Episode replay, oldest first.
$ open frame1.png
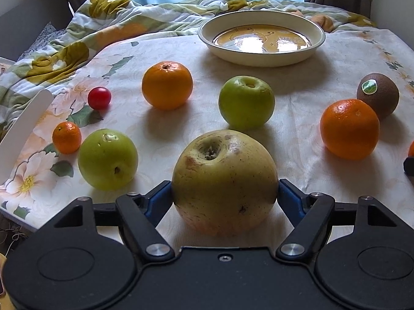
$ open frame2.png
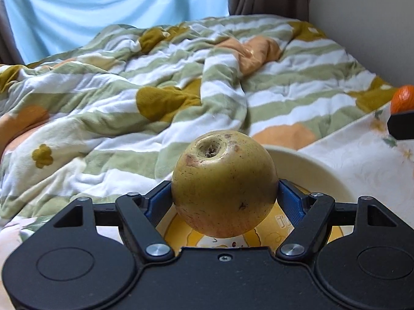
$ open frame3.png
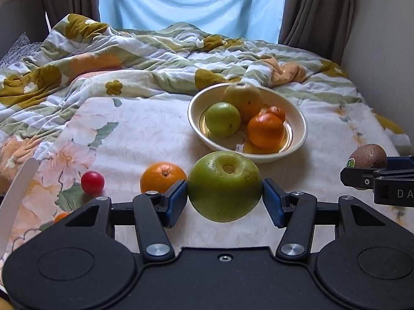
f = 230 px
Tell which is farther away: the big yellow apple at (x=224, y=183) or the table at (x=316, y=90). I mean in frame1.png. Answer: table
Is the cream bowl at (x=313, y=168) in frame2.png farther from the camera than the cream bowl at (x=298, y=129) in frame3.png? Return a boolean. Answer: false
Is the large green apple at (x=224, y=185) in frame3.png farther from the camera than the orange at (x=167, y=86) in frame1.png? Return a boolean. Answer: false
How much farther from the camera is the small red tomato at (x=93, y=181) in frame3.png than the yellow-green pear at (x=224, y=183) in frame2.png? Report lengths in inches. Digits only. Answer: 5.0
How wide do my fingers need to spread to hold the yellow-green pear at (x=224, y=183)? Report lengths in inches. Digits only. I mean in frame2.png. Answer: 2.4
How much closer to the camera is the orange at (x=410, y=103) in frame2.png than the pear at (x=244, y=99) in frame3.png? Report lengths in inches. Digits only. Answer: 9.8
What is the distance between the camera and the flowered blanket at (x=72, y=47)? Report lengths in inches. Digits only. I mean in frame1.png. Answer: 30.4
